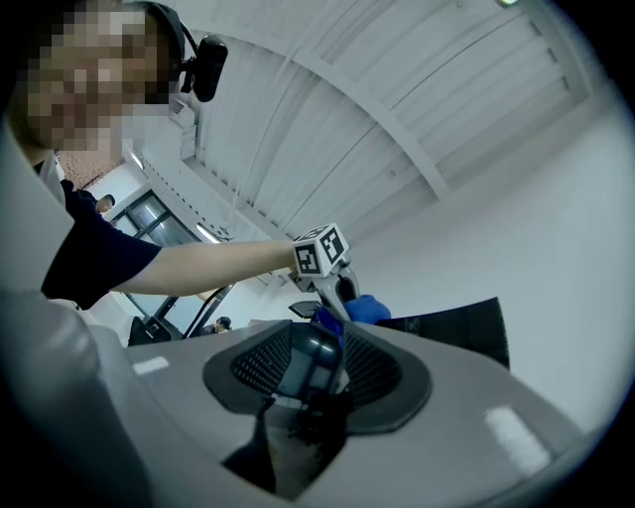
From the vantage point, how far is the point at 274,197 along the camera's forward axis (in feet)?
5.749

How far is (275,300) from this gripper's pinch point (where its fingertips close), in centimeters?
298.9

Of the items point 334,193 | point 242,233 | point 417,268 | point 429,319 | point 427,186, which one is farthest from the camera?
point 242,233

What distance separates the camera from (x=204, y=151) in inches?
61.94

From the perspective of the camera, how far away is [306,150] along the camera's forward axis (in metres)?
1.214

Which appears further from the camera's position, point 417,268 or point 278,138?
point 278,138

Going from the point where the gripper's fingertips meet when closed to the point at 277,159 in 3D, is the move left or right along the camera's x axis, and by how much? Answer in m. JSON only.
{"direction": "left", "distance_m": 0.411}

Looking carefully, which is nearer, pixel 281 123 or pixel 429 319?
pixel 429 319

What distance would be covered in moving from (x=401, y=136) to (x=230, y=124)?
168.3cm

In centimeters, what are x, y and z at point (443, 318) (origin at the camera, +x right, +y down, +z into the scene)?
(18.2, 10.1, 17.1)

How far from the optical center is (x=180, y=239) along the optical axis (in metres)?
2.851

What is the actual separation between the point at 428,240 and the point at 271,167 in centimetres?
158.8

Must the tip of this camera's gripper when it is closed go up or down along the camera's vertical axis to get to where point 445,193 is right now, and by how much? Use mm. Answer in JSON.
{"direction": "up", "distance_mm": 451}

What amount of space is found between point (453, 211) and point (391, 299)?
0.684m

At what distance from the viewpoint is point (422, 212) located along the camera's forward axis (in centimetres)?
101.5

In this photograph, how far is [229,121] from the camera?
1189 mm

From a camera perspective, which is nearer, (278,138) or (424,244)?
(424,244)

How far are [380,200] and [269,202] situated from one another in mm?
1330

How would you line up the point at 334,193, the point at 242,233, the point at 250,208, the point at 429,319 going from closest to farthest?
the point at 429,319 → the point at 334,193 → the point at 250,208 → the point at 242,233

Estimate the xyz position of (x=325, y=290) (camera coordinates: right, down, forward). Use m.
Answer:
(0.015, 0.078, 0.287)

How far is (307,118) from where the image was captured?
1006mm

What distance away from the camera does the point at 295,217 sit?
1.853 meters

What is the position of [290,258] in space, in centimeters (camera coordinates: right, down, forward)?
(-6.2, 1.9, 32.8)

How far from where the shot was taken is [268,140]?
1.247 meters

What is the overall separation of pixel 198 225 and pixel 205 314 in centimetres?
184.5

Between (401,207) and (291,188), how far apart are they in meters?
1.140

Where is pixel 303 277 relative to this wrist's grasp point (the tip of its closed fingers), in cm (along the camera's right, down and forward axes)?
(-2.5, 0.4, 20.3)
